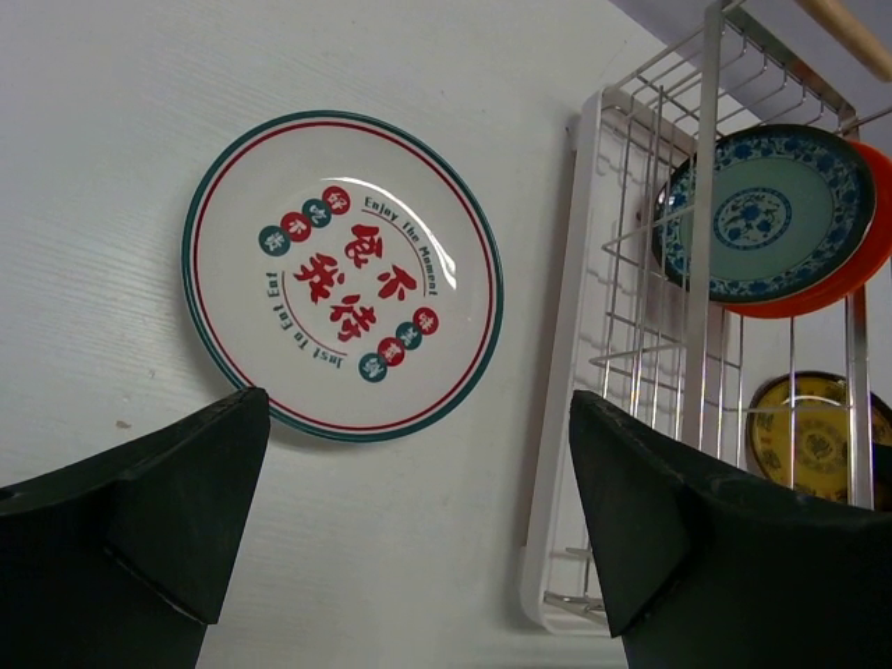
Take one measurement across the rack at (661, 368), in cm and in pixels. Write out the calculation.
Physical size ≈ 21.3 cm
Edge pixels: (558, 305), (867, 343)
Size in the image = √((867 - 558)² + (343 - 305)²) = 311 px
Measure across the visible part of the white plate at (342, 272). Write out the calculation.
Physical size ≈ 19.9 cm
Edge pixels: (212, 167), (474, 384)
Size in the image = √((474 - 212)² + (384 - 167)²) = 340 px
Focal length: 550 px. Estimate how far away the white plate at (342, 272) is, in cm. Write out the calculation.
Distance from the camera = focal length · physical size / size in the image = 550 · 19.9 / 340 = 32.2 cm
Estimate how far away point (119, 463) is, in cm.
9.1
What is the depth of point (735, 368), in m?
0.538
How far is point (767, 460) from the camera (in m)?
0.518
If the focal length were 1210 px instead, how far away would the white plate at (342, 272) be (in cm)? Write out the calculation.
Distance from the camera = focal length · physical size / size in the image = 1210 · 19.9 / 340 = 70.8 cm
